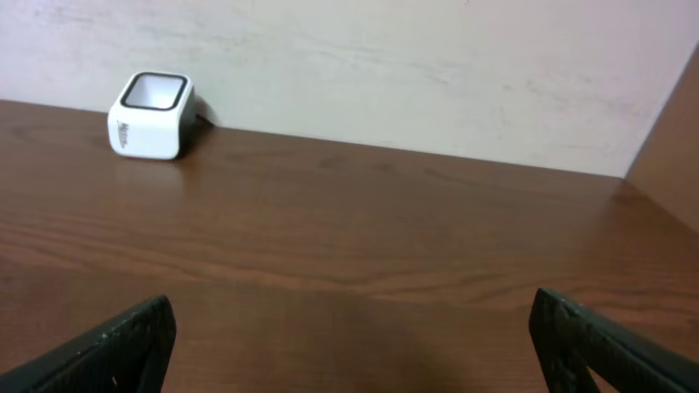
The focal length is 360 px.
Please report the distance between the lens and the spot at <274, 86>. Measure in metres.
0.551 metres
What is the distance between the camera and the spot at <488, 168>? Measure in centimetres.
57.9 centimetres
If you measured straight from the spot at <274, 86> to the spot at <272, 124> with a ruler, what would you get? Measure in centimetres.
6.3 centimetres
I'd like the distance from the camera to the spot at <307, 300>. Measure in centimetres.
30.0 centimetres
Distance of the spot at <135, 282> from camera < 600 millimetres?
yes
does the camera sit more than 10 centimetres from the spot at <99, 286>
yes
